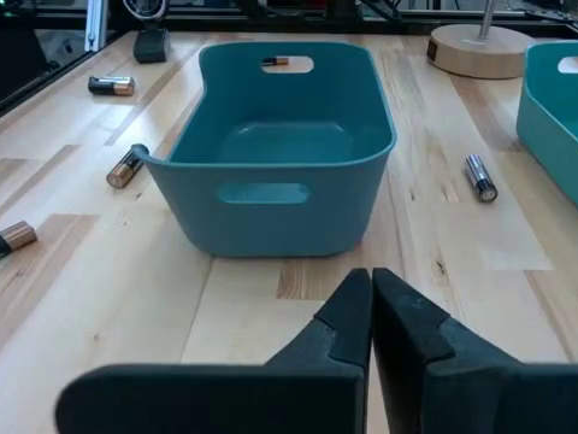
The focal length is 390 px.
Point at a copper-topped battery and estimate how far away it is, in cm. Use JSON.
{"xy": [104, 84], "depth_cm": 44.7}
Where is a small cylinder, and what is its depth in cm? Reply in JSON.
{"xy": [3, 242], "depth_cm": 24.8}
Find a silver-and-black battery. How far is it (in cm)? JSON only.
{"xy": [487, 193], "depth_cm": 29.9}
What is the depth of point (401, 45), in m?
0.61
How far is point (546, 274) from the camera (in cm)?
24.9
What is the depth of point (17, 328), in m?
0.21
